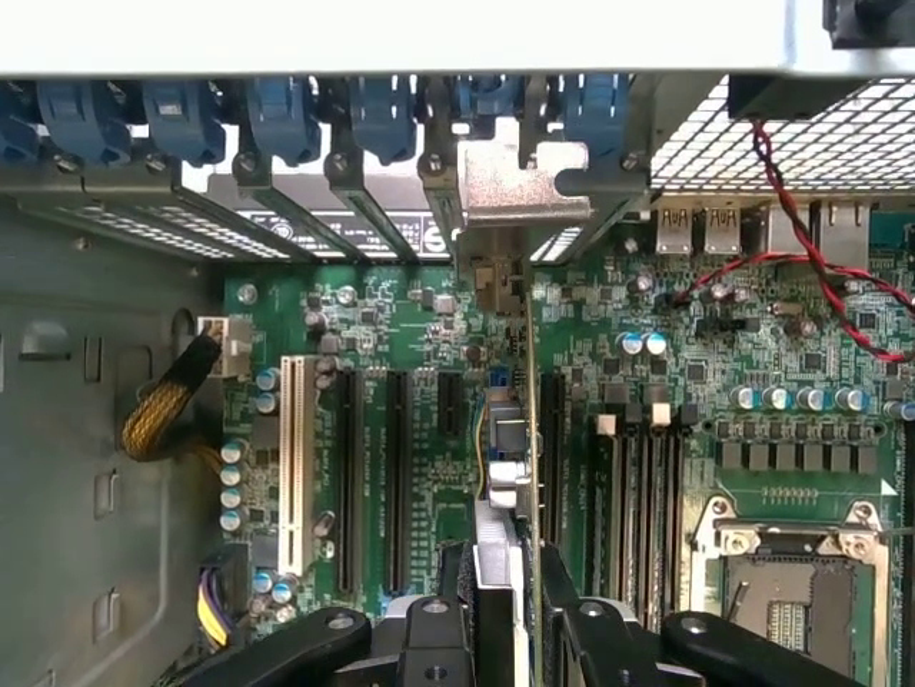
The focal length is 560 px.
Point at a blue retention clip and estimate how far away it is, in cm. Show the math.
Location: (288, 116)
Opposite edges: (251, 127), (311, 113)
Span in pixels = √((311 - 251)² + (127 - 113)²) = 62 px
Physical span ≈ 1.2 cm
Distance = focal length × physical span / span in pixels = 560 × 1.2 / 62 = 10.8 cm
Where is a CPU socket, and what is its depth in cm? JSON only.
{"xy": [787, 587], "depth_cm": 22.1}
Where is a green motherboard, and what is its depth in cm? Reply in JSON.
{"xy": [431, 329], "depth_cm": 23.1}
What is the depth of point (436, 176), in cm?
12.0
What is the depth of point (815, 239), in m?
0.20
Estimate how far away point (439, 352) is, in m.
0.23
